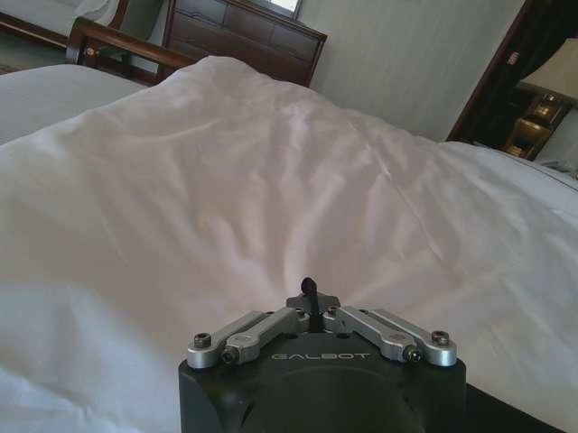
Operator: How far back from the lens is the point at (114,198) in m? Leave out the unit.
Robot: 0.27
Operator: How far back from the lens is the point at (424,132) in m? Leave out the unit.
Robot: 3.56
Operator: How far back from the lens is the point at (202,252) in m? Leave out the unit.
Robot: 0.29
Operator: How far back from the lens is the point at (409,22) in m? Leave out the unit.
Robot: 3.09
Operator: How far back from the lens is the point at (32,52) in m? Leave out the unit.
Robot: 2.64
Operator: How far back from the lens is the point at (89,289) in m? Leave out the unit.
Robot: 0.19
